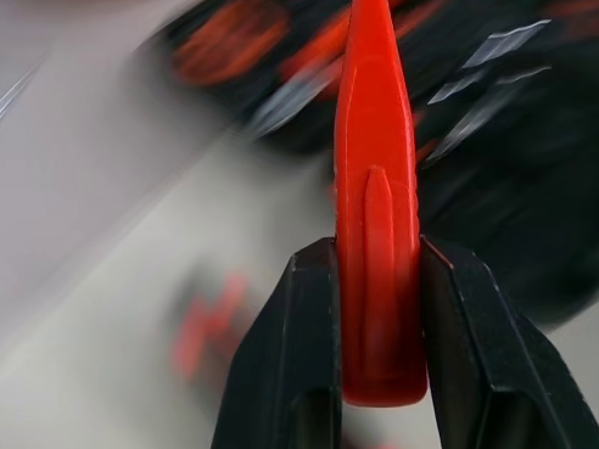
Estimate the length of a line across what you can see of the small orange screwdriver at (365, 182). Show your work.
Real size ≈ 1.7 cm
Edges: (334, 184), (417, 179)
Size in the image = √((417 − 334)² + (184 − 179)²) = 83 px
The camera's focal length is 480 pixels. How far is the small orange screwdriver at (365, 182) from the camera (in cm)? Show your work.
Distance = focal length × real size ÷ size in the image = 480 × 1.7 ÷ 83 = 9.8 cm
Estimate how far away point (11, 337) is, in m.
0.215
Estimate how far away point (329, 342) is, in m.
0.064
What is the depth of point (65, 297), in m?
0.225
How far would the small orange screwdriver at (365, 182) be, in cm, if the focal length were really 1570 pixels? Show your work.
Distance = focal length × real size ÷ size in the image = 1570 × 1.7 ÷ 83 = 32.2 cm
